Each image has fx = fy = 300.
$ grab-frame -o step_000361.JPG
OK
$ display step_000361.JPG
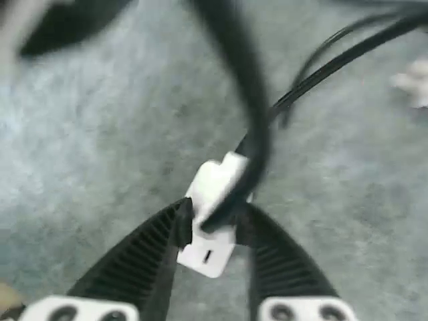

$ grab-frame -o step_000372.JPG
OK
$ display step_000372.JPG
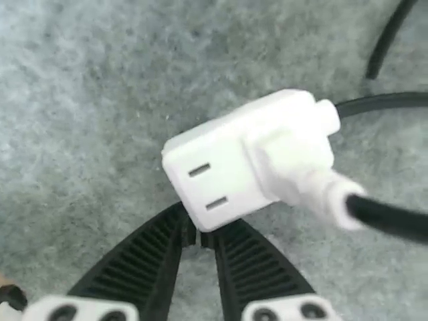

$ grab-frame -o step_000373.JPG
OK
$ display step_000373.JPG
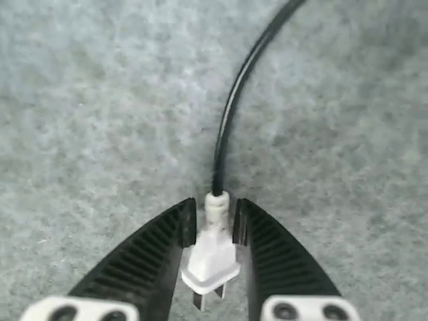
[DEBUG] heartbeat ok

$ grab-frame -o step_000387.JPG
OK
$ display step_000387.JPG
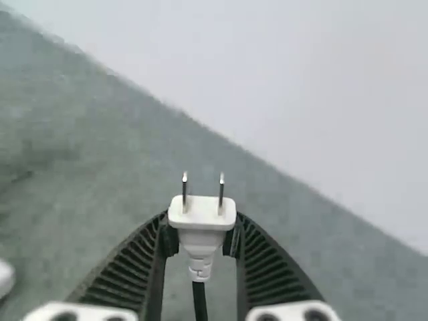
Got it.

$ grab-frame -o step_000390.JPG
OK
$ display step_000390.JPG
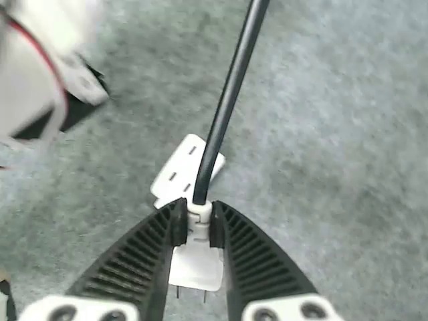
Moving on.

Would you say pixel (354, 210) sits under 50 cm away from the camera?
Yes.
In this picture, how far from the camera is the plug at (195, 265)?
13.2 cm.
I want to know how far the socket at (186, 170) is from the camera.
19.9 cm.
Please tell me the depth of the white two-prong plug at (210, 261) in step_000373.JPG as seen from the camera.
12.1 cm.
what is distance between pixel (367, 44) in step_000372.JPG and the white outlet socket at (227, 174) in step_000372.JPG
6.2 cm.
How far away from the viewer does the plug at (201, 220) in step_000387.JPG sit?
11.1 cm.
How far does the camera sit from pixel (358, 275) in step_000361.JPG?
15.0 cm.
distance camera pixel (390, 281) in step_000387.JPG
38.4 cm.
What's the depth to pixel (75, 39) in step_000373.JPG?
9.6 cm.
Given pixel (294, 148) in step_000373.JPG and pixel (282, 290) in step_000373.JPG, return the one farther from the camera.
Pixel (294, 148) in step_000373.JPG.
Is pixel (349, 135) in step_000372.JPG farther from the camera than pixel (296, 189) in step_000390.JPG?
No.
